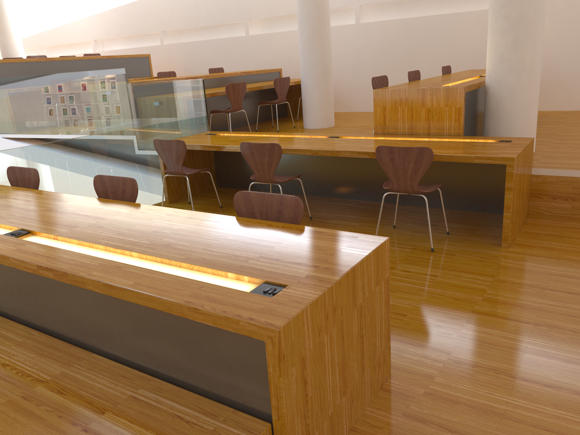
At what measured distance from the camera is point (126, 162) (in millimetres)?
4656

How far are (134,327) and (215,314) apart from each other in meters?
0.41

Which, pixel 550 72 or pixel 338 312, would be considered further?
pixel 550 72

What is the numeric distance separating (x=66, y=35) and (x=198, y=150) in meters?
8.67

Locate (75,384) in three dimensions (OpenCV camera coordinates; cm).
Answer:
(-71, 56, 167)

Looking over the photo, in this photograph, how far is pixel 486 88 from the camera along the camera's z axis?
14.1 feet

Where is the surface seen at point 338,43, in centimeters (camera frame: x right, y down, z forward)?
(80, -284, 822)

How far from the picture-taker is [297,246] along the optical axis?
188cm

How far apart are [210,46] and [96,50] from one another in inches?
136

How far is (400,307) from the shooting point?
262 centimetres

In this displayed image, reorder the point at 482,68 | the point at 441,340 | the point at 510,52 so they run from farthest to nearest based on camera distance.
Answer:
the point at 482,68
the point at 510,52
the point at 441,340

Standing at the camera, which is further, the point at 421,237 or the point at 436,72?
the point at 436,72

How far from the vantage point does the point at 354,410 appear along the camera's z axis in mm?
1796

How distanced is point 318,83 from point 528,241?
12.8ft

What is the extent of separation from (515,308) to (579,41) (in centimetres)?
542

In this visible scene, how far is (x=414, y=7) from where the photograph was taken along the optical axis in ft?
25.0

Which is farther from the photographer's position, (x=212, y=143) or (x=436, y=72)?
(x=436, y=72)

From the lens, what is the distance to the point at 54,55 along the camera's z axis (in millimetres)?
12622

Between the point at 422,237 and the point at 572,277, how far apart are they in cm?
102

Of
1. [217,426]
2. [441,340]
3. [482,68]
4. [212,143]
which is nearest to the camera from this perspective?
[217,426]

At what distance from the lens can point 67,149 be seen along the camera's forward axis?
4.19 m

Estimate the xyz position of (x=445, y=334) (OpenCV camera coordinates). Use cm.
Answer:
(73, 55, 235)

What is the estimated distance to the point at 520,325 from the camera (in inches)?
93.6
